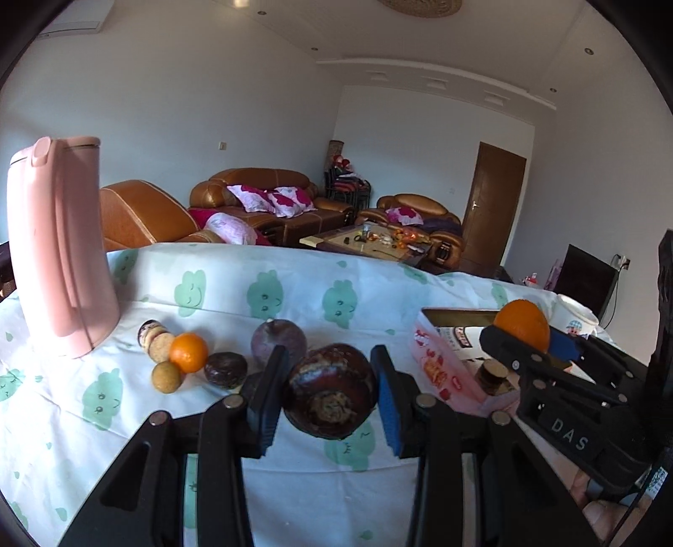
- Distance, the spot at <345, 75> to the dark fruit at <330, 391>?
[A] 4.9m
[B] 7.1m
- [A]
- How far is the dark fruit at <330, 391> from me, looking through this camera in m? Round it.
- 0.1m.
- Find the distance between the spot at <506, 205> and the camera.
[A] 3.4m
[B] 4.8m
[C] 2.4m
- [A]
